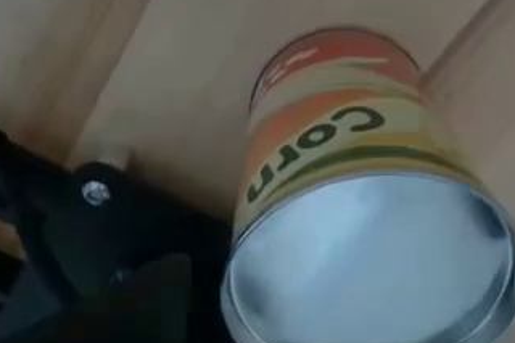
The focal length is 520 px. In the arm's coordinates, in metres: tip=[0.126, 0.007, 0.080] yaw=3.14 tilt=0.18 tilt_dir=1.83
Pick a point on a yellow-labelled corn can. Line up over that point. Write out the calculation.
Yellow-labelled corn can: pixel (362, 248)
Going straight down, the gripper lands at: (364, 274)
Gap right in the image ≈ -0.001 m
Gap up in the image ≈ 0.006 m
Image right, in the arm's axes = (cos(yaw), sin(yaw)) = (cos(3.14), sin(3.14)) = (-1.000, 0.002)
Image up, in the arm's axes = (-sin(yaw), cos(yaw)) = (-0.002, -1.000)
Move = gap right · image right + gap up · image up = -0.001 · (-1.000, 0.002) + 0.006 · (-0.002, -1.000) = (0.001, -0.006) m
Goal = tip + move = (0.126, 0.007) + (0.001, -0.006) = (0.127, 0.001) m
Distance to move = √(0.001² + (-0.006)²) = 0.006 m
Lined up before the move (within 0.02 m)? 0.006 < 0.02, so yes
